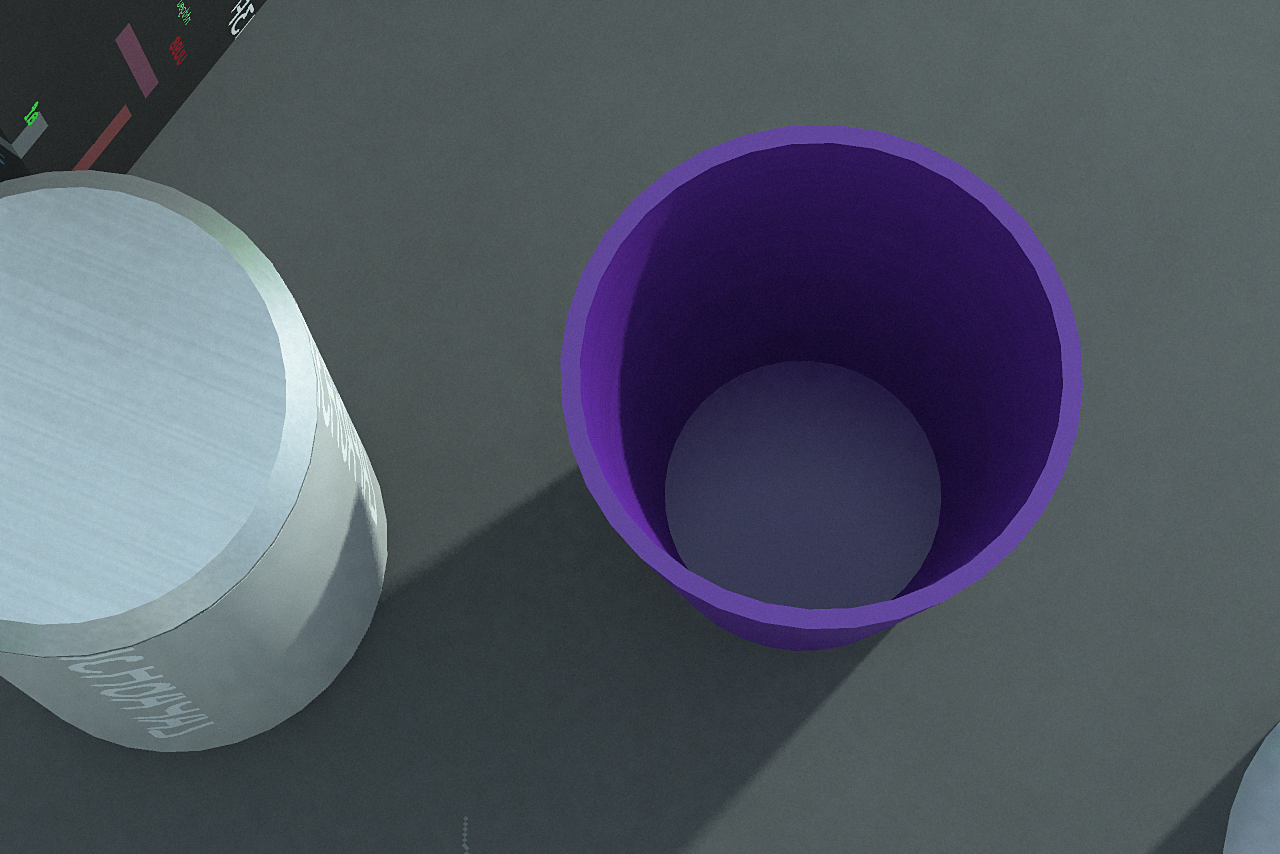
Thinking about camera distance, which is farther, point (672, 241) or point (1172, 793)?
point (1172, 793)

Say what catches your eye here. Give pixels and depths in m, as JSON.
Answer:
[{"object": "cup", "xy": [820, 381], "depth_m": 0.548}]

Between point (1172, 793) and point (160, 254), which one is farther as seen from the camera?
point (1172, 793)

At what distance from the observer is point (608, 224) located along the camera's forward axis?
0.560 metres

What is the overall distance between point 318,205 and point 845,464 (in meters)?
0.110

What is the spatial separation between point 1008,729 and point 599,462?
4.56 inches

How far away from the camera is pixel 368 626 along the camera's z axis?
53.7cm

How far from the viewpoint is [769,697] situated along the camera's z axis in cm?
53.9

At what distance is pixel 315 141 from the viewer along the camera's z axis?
1.855 feet

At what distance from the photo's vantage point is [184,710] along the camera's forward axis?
1.617 feet

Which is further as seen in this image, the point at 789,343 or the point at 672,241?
the point at 789,343

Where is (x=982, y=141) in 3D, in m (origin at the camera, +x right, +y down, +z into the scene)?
(0.064, -0.053, 0.563)

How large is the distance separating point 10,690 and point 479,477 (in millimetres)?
92

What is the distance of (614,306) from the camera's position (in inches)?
18.78

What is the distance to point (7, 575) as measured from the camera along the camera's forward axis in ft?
1.424

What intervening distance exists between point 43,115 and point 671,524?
5.18 inches

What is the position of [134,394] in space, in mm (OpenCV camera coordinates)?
(-74, -5, 440)

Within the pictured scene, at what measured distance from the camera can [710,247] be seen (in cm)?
49.4
